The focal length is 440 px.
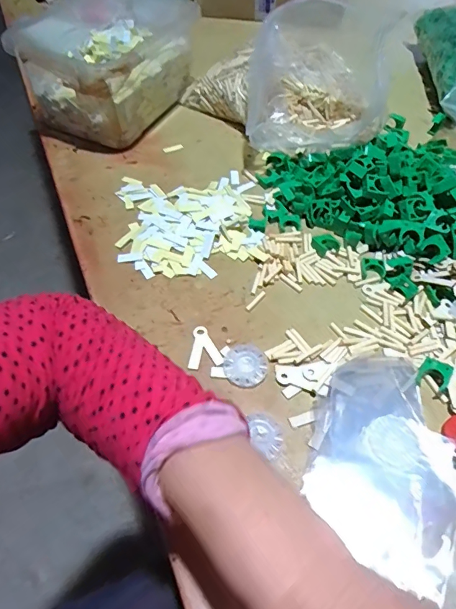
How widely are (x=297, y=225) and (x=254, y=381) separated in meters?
0.203

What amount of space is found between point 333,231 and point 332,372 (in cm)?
18.6

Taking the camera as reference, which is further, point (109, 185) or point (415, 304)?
point (109, 185)

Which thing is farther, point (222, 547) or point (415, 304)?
point (415, 304)

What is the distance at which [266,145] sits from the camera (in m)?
0.556

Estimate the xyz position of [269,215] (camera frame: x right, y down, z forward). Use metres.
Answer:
(0.049, -0.105, 0.516)

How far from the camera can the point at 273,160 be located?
560mm

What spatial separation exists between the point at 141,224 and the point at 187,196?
6.7 cm

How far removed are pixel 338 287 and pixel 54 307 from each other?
28.4cm

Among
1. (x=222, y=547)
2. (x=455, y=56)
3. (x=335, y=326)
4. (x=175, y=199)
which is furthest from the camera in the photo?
(x=455, y=56)

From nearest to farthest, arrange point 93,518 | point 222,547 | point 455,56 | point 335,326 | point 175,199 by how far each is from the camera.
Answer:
point 222,547, point 335,326, point 175,199, point 455,56, point 93,518

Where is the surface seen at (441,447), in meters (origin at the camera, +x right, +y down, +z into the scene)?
(0.169, 0.113, 0.359)

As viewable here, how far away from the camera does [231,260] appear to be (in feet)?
1.574

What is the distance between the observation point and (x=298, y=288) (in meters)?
0.458

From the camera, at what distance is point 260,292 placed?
0.454 meters

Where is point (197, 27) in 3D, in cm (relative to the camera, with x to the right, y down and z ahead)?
(-4.6, -41.0, 63.0)

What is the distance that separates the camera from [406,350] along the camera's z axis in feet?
1.351

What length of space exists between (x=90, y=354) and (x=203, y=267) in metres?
0.216

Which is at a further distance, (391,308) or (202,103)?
(202,103)

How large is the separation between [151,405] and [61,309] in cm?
10.0

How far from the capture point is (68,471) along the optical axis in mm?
1013

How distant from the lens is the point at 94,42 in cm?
61.7

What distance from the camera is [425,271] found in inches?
18.28
